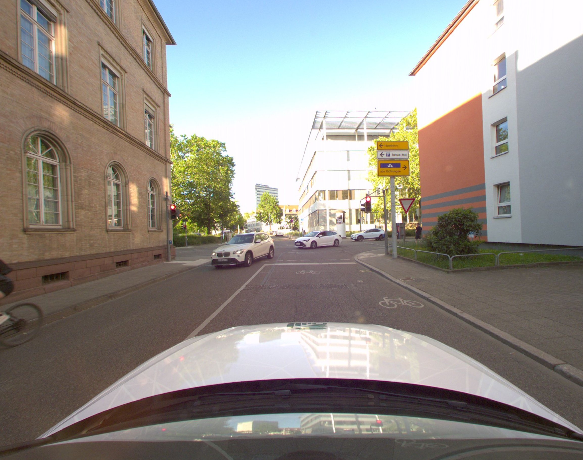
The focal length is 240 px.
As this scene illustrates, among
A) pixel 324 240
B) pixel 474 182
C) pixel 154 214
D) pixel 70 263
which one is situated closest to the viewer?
pixel 70 263

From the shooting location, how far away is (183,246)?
1337 inches

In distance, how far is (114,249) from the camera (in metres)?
10.2

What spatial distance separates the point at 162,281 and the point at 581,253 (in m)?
14.5

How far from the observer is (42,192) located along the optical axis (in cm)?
750

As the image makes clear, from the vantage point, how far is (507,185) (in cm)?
1072

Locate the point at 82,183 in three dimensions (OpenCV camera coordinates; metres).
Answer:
(-7.04, -1.55, 8.67)

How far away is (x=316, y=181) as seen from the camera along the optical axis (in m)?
46.8

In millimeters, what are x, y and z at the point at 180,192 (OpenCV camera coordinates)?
(-16685, -5605, 38040)

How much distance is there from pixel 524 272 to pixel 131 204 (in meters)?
14.8

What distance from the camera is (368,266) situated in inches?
394

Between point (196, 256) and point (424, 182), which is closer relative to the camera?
point (424, 182)

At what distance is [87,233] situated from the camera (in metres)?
8.86

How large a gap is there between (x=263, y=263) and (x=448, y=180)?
458 inches

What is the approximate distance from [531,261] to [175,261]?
15.8 m

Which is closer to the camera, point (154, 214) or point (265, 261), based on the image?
point (265, 261)

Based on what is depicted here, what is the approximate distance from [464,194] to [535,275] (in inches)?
307

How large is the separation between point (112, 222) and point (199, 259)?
5844mm

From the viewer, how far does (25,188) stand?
6.74 metres

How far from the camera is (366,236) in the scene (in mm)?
28592

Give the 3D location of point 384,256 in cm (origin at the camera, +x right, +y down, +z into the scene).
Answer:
(486, 133, 1239)

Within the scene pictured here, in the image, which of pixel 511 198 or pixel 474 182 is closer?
pixel 511 198

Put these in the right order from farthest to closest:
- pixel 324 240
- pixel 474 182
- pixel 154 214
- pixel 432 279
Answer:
pixel 324 240, pixel 154 214, pixel 474 182, pixel 432 279
